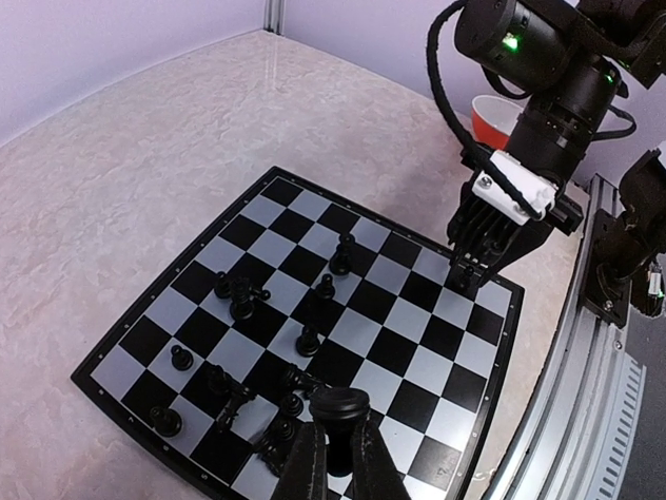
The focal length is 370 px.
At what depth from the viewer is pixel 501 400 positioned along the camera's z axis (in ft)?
0.883

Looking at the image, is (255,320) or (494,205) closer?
(494,205)

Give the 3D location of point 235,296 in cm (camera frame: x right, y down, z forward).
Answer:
(-7.0, 3.4, 26.1)

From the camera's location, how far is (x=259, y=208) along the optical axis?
0.341 metres

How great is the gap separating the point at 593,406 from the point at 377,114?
45.2cm

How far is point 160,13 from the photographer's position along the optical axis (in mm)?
516

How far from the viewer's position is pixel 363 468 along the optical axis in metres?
0.069

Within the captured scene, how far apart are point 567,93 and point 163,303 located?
329 millimetres

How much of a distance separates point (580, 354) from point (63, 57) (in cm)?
78.5

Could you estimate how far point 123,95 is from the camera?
1.566 feet

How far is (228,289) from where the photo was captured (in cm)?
27.6

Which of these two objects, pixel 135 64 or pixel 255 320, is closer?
pixel 255 320

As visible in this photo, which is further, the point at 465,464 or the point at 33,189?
the point at 33,189

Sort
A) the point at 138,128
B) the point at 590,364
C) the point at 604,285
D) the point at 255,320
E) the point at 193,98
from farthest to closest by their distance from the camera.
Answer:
the point at 193,98 → the point at 138,128 → the point at 604,285 → the point at 590,364 → the point at 255,320

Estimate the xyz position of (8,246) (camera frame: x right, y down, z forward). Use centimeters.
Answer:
(-34.3, -0.4, 29.0)

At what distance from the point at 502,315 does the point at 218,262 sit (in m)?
0.248

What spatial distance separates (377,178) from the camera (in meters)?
0.416

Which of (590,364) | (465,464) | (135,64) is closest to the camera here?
(465,464)

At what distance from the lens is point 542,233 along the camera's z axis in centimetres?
23.1

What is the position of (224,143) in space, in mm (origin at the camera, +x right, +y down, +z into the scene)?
(-129, -127, 422)

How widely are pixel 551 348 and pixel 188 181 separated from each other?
406 mm

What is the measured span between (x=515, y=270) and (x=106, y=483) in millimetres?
412

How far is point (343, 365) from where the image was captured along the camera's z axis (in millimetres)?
258
